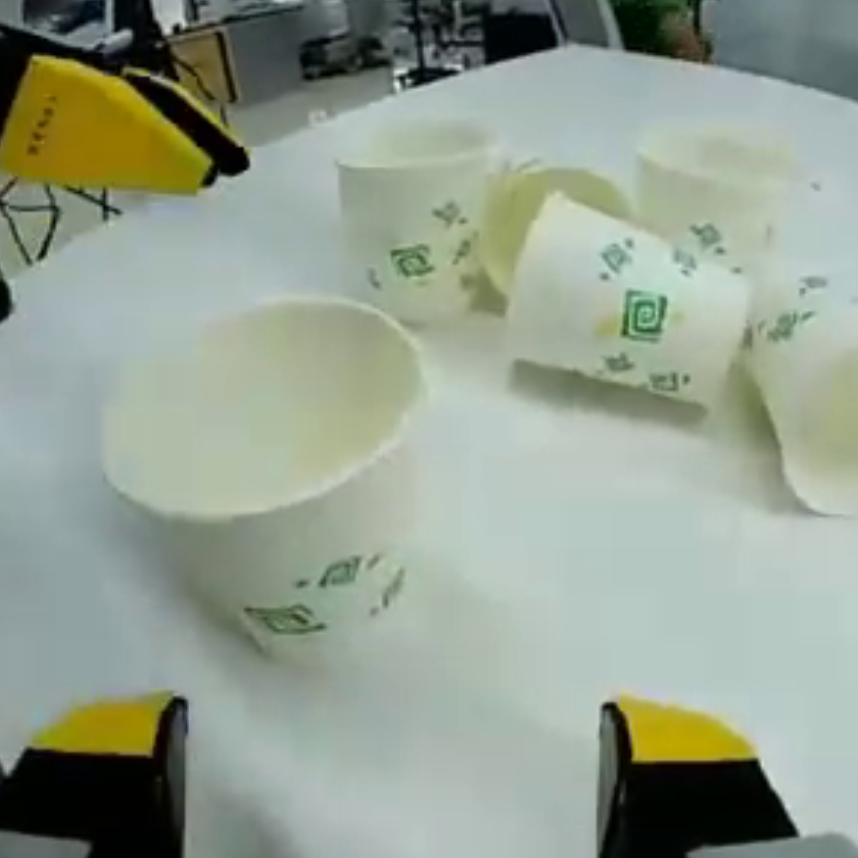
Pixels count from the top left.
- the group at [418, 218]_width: 6.5 cm
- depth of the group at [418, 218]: 25.3 cm
